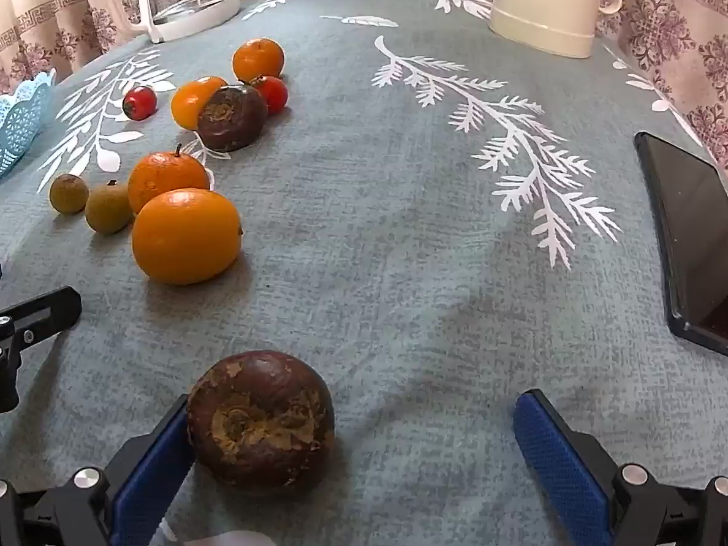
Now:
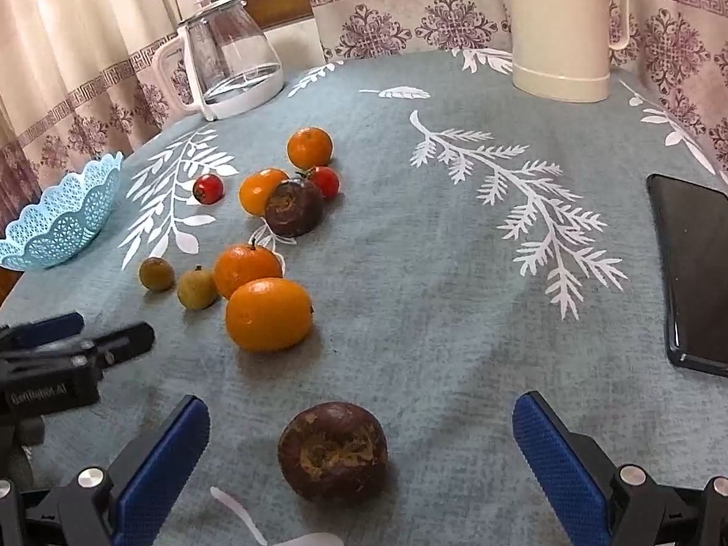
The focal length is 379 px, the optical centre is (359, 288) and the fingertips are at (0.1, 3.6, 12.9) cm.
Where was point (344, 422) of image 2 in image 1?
[278, 382]
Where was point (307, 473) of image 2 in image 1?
[220, 449]
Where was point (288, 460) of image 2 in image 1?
[197, 424]
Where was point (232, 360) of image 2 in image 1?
[140, 293]
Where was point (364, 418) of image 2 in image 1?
[306, 381]
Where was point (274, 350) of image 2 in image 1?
[192, 282]
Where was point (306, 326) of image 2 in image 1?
[232, 251]
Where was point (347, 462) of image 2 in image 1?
[275, 441]
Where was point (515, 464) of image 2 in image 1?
[499, 445]
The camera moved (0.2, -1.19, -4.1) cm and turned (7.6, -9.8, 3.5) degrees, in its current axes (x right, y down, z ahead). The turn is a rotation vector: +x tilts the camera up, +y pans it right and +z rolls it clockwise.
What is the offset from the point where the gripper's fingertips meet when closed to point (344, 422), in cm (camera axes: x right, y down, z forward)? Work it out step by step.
Match in image 1: (278, 382)
Lens distortion: too large to triangulate
Depth: about 12.9 cm
Right of the camera: about -0.5 cm
Down from the camera: about 4.8 cm
From the fingertips = (right, down, depth) - fingertips = (-0.5, 4.8, 12.9) - (0.1, 3.6, 12.9) = (-0.6, 1.2, 0.0) cm
Would closing now pinch that exact spot? maybe
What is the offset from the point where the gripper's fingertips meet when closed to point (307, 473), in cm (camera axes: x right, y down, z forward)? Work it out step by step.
Match in image 1: (220, 449)
Lens distortion: significant, but it mostly cancels in the depth
Corrected for the turn = (220, 449) rotated by (-7.6, 9.8, -3.5) degrees = (295, 510)
Shift in y = 510 - 473 = 37 px
Pixels from centre = 510 - 288 = 222 px
Depth = (focal length * move down - pixels from centre * move ahead) / shift = (379 * (-1.19) - 222 * (-4.1)) / 37 = (-451.01 - (-910.2)) / 37 = 459.19 / 37 = 12.4 cm
Right of the camera: about -1.9 cm
Down from the camera: about 6.7 cm
From the fingertips = (right, down, depth) - fingertips = (-1.9, 6.7, 12.4) - (0.1, 3.6, 12.9) = (-2.0, 3.1, -0.5) cm
Would closing now pinch that exact spot? no
